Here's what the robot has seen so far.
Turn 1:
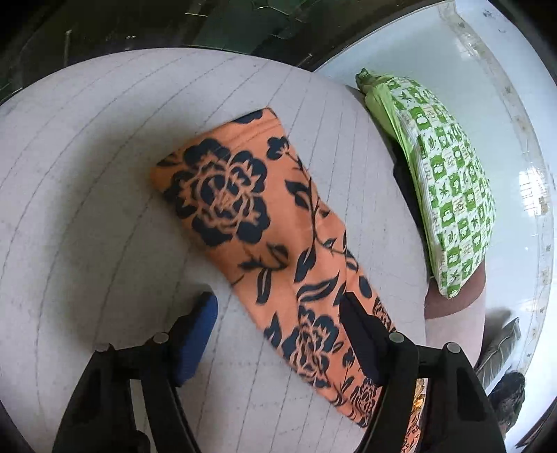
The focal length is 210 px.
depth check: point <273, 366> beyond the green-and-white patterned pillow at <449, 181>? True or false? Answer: false
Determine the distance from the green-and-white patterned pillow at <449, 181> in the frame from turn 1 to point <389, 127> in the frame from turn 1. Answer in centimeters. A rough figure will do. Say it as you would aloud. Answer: sixteen centimetres
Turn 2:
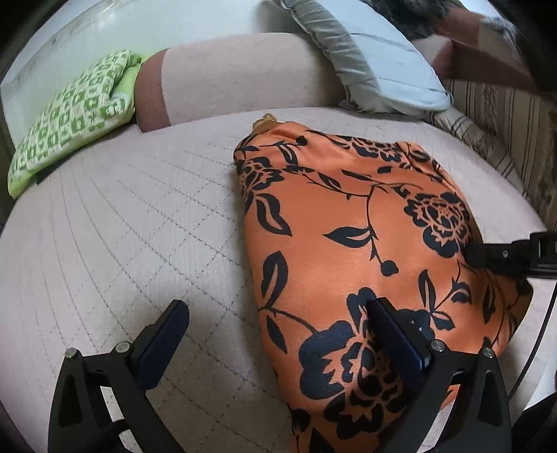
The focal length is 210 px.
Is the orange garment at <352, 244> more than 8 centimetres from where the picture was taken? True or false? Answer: true
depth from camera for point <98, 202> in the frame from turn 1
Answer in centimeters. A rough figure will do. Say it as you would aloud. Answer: eight centimetres
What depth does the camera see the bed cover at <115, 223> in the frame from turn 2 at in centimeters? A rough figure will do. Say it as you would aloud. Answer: twenty centimetres
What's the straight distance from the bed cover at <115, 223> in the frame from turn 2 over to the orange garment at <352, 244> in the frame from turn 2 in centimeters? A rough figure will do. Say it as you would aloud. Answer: twenty-four centimetres
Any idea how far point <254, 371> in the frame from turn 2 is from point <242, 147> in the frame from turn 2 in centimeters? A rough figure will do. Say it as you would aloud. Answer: twenty centimetres
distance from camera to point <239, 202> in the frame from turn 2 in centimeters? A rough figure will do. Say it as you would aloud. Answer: twenty-one centimetres
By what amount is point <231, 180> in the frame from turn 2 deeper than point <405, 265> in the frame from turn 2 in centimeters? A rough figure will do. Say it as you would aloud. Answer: twelve centimetres
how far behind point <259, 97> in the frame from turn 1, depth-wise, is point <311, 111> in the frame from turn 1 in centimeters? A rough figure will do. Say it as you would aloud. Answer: five centimetres
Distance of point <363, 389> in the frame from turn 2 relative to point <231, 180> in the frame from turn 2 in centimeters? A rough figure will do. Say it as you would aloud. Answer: twenty-three centimetres
